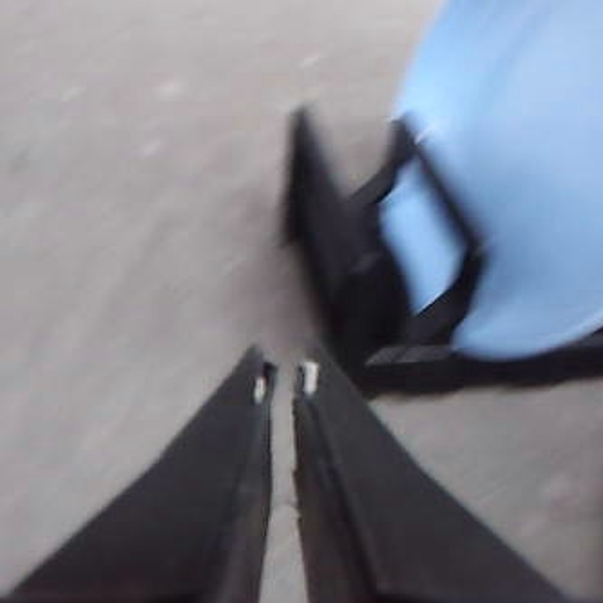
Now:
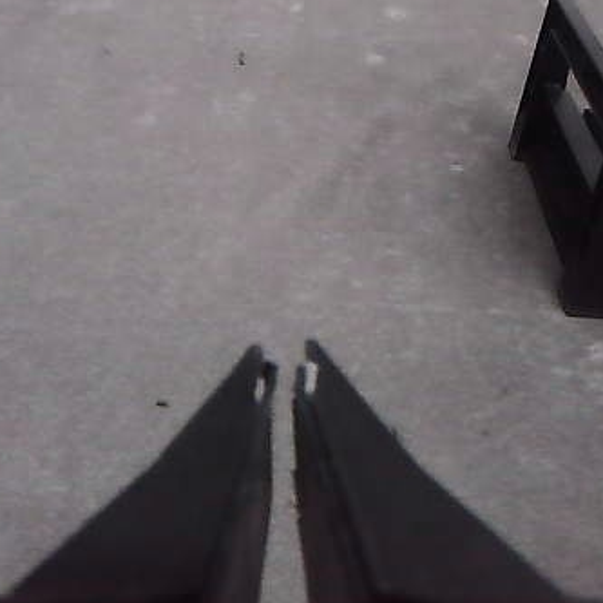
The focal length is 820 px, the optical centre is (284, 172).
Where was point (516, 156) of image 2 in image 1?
[285, 244]
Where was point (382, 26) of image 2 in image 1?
[158, 107]
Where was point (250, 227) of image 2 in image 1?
[41, 367]
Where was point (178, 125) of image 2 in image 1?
out of view
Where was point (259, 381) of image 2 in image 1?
on the gripper
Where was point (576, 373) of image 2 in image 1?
hidden
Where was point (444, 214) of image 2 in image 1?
[224, 318]
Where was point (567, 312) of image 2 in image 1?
hidden
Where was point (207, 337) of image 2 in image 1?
[5, 504]
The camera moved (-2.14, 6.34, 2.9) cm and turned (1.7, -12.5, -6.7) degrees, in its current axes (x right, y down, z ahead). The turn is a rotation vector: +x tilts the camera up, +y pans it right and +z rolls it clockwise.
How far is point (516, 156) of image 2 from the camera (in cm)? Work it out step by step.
Same point in image 1: (285, 244)
Lens distortion: small
Without the rotation = (285, 244) rotated by (-1.7, 12.5, 6.7) degrees = (456, 281)
Shift in y = 281 − 156 = 125 px
Pixels from centre = 281 − 172 = 109 px
Depth = (focal length × move down − pixels from centre × move ahead) ÷ shift = (820 × 6.34 − 109 × 2.9) ÷ 125 = (5198.8 − 316.1) ÷ 125 = 4882.7 ÷ 125 = 39.1 cm
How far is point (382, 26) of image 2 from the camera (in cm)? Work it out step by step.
Same point in image 1: (158, 107)
Lens distortion: small
Without the rotation = (158, 107) rotated by (-1.7, 12.5, 6.7) degrees = (345, 128)
Shift in y = 128 − 26 = 102 px
Pixels from centre = 128 − 172 = -44 px
Depth = (focal length × move down − pixels from centre × move ahead) ÷ shift = (820 × 6.34 − (-44) × 2.9) ÷ 102 = (5198.8 − (-127.6)) ÷ 102 = 5326.4 ÷ 102 = 52.2 cm
